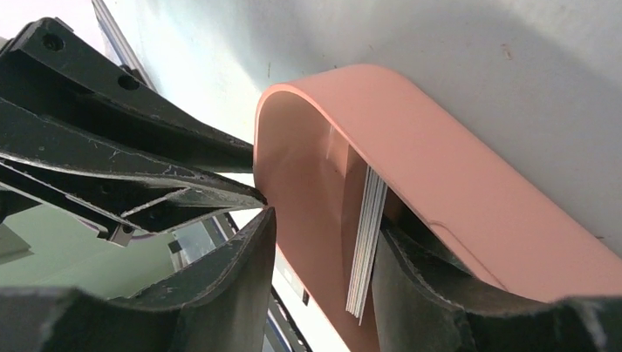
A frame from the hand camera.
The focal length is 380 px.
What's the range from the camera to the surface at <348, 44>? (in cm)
about 15.5 centimetres
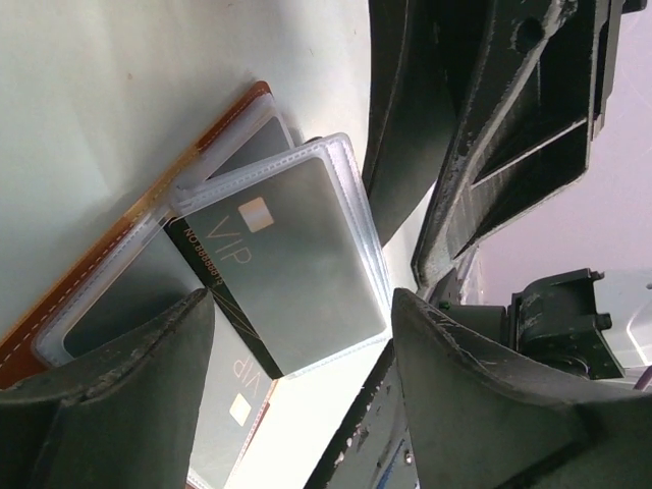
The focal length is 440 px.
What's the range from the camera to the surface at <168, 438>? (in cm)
about 9.9 centimetres
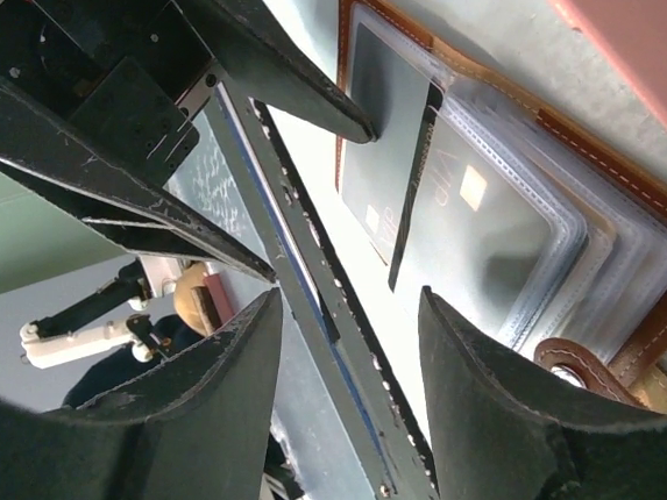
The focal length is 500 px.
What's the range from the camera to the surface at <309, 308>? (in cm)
about 37.0 centimetres
